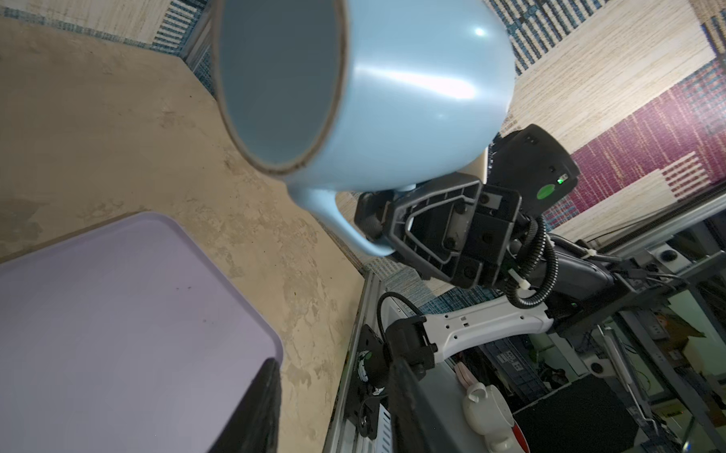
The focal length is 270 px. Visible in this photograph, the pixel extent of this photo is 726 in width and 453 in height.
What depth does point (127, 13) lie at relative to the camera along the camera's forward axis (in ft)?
1.575

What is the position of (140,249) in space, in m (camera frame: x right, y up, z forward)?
(-0.276, -0.027, 0.317)

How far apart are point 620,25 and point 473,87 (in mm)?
691

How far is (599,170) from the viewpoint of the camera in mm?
627

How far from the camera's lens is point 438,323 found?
0.472 meters

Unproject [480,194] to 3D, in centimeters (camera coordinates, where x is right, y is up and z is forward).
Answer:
(7.9, 2.1, 19.1)

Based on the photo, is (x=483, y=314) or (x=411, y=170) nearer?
(x=411, y=170)

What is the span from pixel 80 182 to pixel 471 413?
0.921 m

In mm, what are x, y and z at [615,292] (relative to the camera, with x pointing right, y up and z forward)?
(348, -85, 405)

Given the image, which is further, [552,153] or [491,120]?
[552,153]

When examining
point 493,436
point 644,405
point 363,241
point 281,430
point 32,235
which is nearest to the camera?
point 363,241

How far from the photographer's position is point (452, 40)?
77mm

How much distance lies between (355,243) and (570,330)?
468 mm

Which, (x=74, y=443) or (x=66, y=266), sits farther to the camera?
(x=66, y=266)

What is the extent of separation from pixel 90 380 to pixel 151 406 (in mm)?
57

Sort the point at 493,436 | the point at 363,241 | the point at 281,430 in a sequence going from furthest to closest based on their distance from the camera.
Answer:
1. the point at 493,436
2. the point at 281,430
3. the point at 363,241

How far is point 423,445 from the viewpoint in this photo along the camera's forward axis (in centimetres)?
6.2

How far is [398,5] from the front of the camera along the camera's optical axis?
0.204 feet

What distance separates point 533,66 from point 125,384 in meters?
0.796

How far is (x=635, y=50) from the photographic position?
0.537 m

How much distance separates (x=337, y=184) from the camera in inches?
3.35

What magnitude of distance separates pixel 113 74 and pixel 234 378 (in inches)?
20.13

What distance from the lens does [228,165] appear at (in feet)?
1.795
